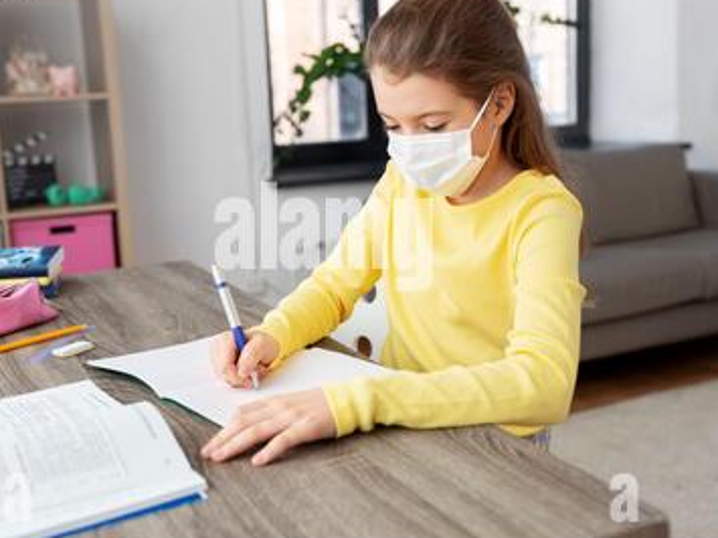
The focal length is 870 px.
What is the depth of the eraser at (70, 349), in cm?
107.1
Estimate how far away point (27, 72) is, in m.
2.721
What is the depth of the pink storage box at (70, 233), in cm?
271.3
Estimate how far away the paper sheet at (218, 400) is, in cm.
94.4
